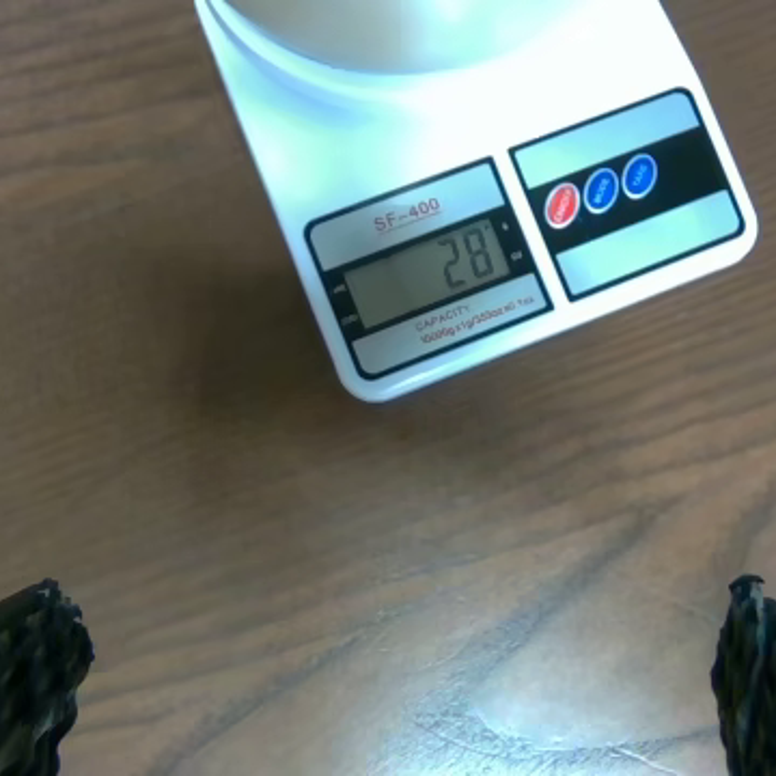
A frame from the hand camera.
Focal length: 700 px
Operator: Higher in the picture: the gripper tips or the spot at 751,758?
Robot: the gripper tips
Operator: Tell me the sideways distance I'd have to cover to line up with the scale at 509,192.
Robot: 3.6 cm to the right
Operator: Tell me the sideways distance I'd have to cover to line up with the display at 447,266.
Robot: 1.5 cm to the right
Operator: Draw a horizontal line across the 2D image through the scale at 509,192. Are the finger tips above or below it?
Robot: below
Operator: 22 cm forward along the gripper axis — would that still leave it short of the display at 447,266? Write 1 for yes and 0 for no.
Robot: 0
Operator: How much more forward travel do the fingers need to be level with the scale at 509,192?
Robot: 16.6 cm
